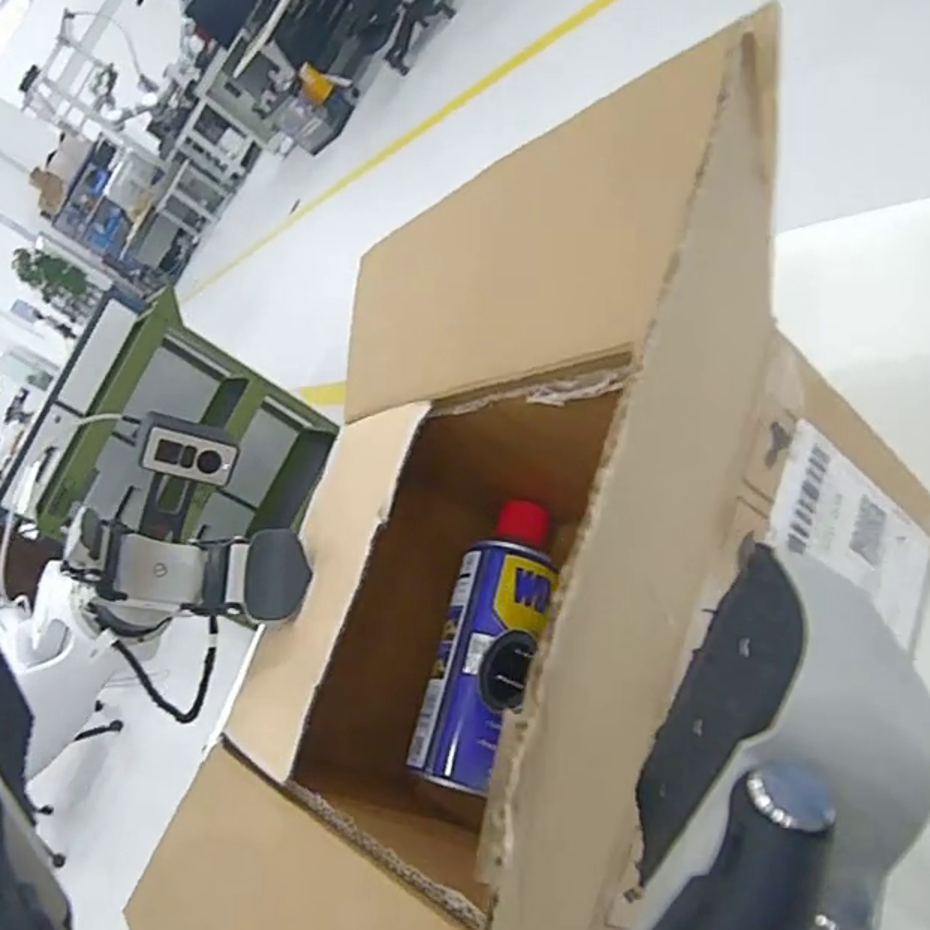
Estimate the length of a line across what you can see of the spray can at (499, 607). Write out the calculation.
Real span ~ 18.6 cm
Opposite edges: (445, 787), (531, 502)
Span in the image = sqrt((531 - 445)**2 + (787 - 502)**2) = 298 px
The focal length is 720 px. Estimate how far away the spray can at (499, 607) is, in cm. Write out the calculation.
Depth = focal length * real span / span in the image = 720 * 18.6 / 298 = 44.9 cm
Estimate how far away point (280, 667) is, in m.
0.44
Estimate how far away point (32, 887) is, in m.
0.08
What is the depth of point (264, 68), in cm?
447.7
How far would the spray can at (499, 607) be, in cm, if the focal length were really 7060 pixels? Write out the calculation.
Depth = focal length * real span / span in the image = 7060 * 18.6 / 298 = 440.7 cm
